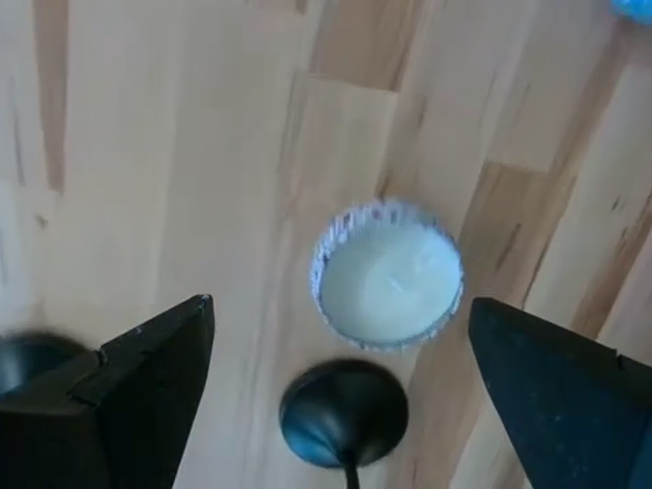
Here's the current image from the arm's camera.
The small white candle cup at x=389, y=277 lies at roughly 18.1 centimeters from the camera.
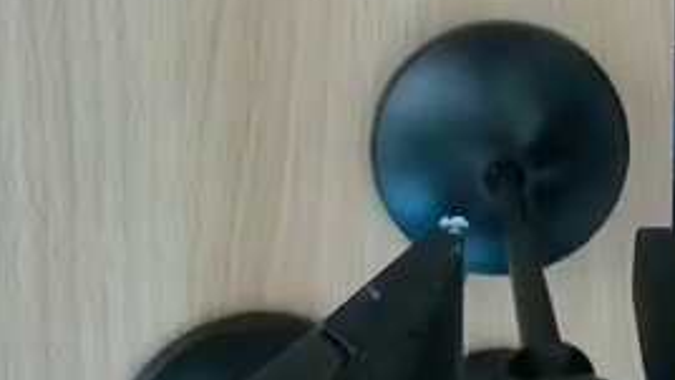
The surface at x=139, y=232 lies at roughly 21.6 centimeters from the camera.
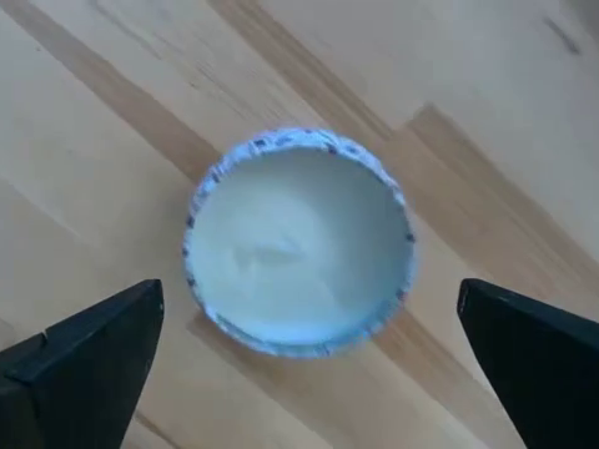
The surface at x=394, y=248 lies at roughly 10.8 centimeters from the camera.
